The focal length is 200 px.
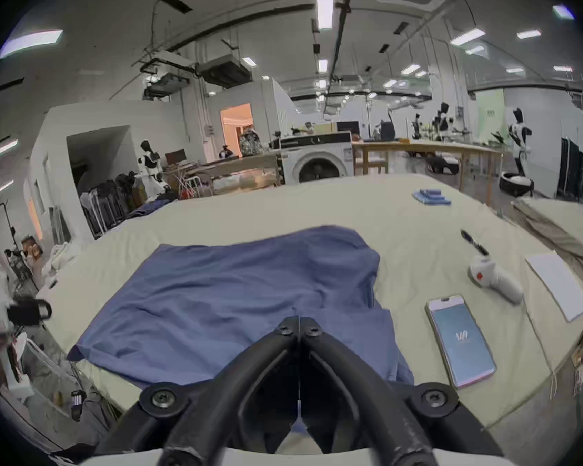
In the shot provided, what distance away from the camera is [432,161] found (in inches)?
128.73

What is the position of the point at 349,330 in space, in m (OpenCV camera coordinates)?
(0.084, 0.145, 0.259)

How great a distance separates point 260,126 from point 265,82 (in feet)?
5.142

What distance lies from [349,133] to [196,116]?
5.980m

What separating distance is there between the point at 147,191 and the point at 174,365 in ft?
18.547

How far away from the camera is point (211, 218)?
2.675 feet

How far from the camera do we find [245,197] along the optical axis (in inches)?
41.13

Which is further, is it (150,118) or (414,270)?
(150,118)

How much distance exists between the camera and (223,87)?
17.367 ft

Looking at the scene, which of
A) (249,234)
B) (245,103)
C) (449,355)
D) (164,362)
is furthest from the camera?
(245,103)

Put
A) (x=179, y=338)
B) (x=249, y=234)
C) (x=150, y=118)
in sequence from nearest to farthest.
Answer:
(x=179, y=338) → (x=249, y=234) → (x=150, y=118)

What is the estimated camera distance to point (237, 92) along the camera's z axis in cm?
539.6

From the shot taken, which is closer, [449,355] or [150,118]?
[449,355]

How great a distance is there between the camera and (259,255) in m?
0.463

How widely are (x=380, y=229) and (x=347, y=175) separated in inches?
47.69

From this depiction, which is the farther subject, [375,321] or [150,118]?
[150,118]

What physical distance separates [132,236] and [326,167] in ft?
4.897

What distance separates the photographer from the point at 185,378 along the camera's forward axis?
0.685ft

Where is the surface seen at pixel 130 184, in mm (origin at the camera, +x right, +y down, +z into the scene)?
(-3940, -1176, 3653)

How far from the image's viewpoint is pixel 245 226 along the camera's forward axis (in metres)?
0.677

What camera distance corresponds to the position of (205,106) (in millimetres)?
5454

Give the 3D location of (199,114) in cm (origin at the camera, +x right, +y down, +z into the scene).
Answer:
(-302.7, -387.1, 521.5)

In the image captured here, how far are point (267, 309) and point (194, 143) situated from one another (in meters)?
6.887
